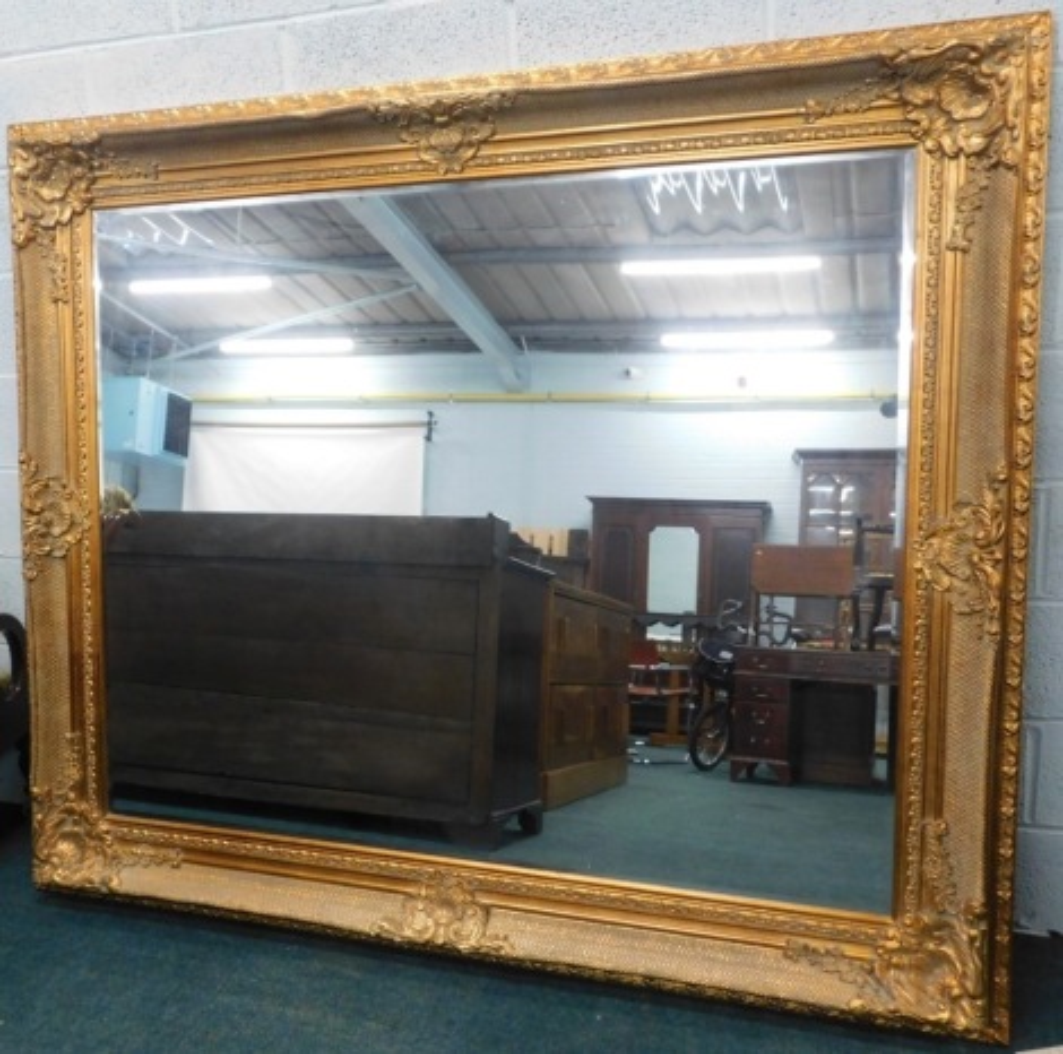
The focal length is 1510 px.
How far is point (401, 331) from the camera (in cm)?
226.7
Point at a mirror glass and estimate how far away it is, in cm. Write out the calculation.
Position in the image: (510, 435)
Opposite edges: (102, 394), (896, 455)
Size in pixels = √((896 − 102)² + (455 − 394)²) = 796 px
Physical size ≈ 115.5 cm
Depth = focal length × physical size ÷ size in pixels = 1510 × 115.5 ÷ 796 = 219.1 cm
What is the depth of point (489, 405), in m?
2.25
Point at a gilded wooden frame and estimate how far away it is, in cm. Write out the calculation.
Position in the image: (941, 559)
Opposite edges: (28, 424), (1023, 559)
Size in pixels = √((1023 − 28)² + (559 − 424)²) = 1004 px
Physical size ≈ 133.5 cm
Depth = focal length × physical size ÷ size in pixels = 1510 × 133.5 ÷ 1004 = 200.8 cm
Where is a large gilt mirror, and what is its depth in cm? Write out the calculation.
Position in the image: (552, 514)
Opposite edges: (28, 487), (1023, 532)
Size in pixels = √((1023 − 28)² + (532 − 487)²) = 996 px
Physical size ≈ 142.0 cm
Depth = focal length × physical size ÷ size in pixels = 1510 × 142.0 ÷ 996 = 215.3 cm
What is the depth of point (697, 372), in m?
2.18
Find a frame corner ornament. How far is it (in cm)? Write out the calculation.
Position in the image: (953, 111)
Opposite edges: (889, 53), (1016, 168)
Size in pixels = √((1016 − 889)² + (168 − 53)²) = 171 px
Physical size ≈ 21.8 cm
Depth = focal length × physical size ÷ size in pixels = 1510 × 21.8 ÷ 171 = 192.5 cm
